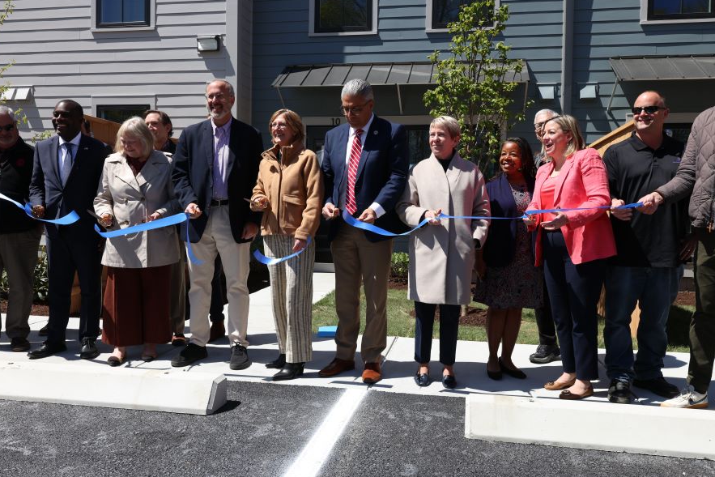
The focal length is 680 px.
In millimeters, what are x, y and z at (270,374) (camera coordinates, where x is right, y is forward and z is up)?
(-645, 4984, -1003)

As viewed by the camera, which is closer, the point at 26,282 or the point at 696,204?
the point at 696,204

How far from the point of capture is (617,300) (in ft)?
14.4

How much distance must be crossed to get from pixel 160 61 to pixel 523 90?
5.78m

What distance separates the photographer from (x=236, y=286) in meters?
5.13

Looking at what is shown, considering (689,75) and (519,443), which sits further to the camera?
(689,75)

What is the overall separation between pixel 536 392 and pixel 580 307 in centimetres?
70

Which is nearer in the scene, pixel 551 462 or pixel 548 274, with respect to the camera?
pixel 551 462

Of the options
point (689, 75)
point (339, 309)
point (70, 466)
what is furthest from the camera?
point (689, 75)

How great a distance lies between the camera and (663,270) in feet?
14.1

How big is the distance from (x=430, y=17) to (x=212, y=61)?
349cm

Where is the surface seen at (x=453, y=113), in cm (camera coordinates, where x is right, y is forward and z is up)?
(111, 787, 145)

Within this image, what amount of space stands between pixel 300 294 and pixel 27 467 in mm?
2116

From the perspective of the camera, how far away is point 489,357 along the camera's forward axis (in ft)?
16.5

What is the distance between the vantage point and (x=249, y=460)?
3.38 meters

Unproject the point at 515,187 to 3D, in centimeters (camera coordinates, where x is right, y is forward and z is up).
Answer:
(117, 503, 38)

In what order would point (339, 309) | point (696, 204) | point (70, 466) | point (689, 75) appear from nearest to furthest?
point (70, 466)
point (696, 204)
point (339, 309)
point (689, 75)

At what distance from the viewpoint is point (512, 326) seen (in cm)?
488

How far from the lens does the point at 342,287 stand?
4896 millimetres

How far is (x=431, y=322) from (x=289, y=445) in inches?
59.1

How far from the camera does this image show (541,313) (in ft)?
17.6

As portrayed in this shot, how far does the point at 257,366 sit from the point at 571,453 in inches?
98.8

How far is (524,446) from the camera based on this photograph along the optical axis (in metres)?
3.62
